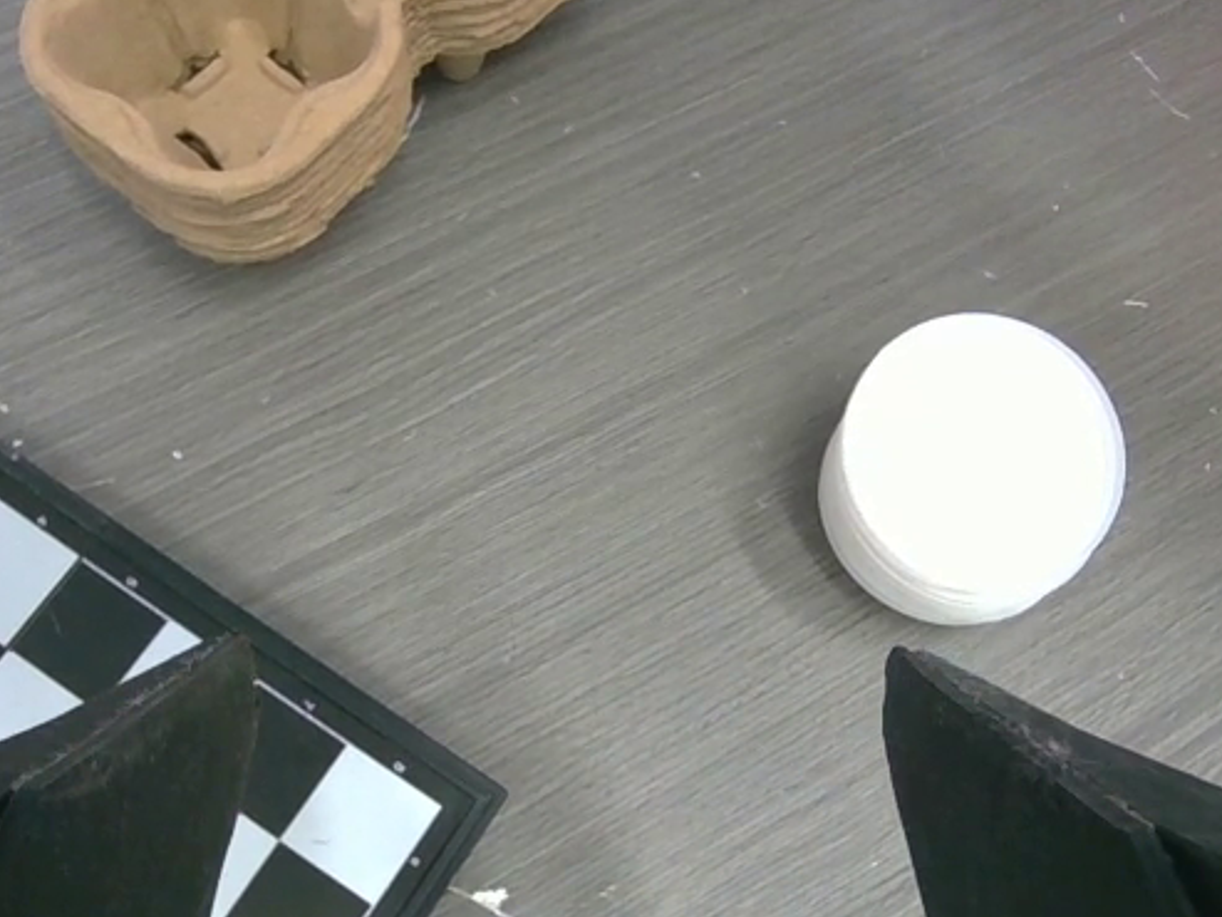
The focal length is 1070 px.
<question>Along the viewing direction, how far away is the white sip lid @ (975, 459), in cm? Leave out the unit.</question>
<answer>34.0</answer>
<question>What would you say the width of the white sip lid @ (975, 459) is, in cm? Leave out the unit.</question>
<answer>9.0</answer>
